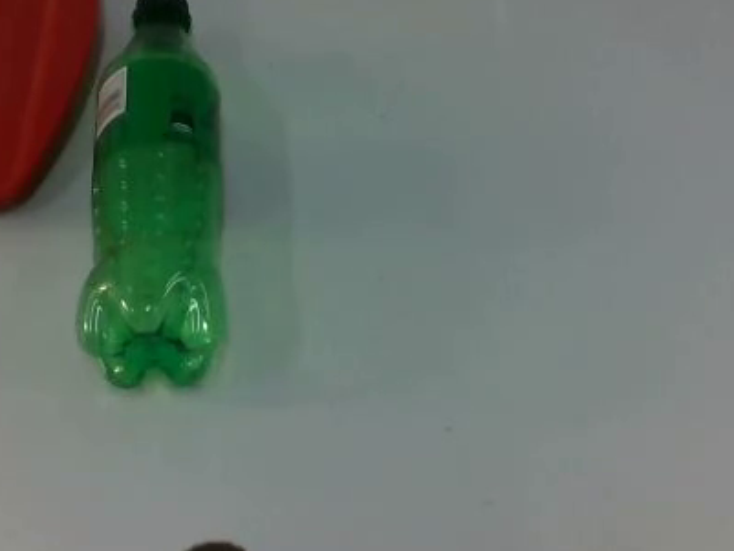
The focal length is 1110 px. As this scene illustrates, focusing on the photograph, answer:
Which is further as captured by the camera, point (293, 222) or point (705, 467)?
point (293, 222)

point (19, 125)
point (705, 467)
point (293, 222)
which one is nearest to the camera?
point (705, 467)

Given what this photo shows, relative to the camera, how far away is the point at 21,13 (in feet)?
2.103

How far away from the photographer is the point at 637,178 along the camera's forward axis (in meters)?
0.567

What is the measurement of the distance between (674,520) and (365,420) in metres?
0.127

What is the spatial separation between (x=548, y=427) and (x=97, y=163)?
0.231 meters

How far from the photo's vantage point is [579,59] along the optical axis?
629 millimetres

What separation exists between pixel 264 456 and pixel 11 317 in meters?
0.139

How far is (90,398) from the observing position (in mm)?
470

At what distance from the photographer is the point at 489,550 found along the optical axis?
16.89 inches

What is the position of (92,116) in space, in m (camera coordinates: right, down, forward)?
(-0.146, -0.085, 0.589)

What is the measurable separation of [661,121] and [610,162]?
4.3 centimetres

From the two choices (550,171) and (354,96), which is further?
(354,96)

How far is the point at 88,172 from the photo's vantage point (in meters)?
0.561

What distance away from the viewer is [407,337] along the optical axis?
496 millimetres

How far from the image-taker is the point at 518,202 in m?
0.554

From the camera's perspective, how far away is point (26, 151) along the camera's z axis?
1.832ft

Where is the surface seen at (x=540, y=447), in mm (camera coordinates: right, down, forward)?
(71, 71, 460)

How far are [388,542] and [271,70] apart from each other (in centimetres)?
29.4

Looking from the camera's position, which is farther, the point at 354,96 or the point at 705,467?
the point at 354,96

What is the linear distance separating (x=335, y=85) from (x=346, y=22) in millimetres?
56

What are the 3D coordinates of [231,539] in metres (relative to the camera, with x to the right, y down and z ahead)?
(-0.053, 0.103, 0.428)

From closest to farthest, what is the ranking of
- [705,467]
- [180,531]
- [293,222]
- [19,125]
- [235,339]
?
1. [180,531]
2. [705,467]
3. [235,339]
4. [293,222]
5. [19,125]
